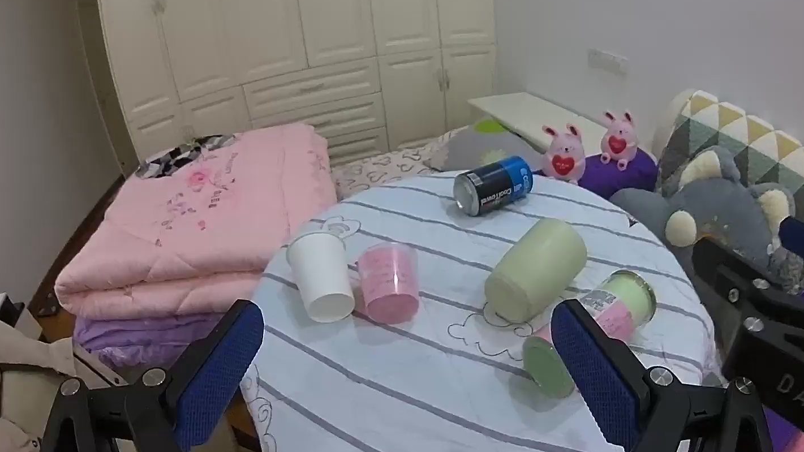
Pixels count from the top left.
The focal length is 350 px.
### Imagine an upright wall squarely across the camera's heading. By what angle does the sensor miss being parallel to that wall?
35 degrees.

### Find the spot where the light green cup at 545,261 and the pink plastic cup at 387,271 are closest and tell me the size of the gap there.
7cm.

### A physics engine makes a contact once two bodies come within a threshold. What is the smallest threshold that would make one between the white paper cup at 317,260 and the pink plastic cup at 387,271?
1cm.

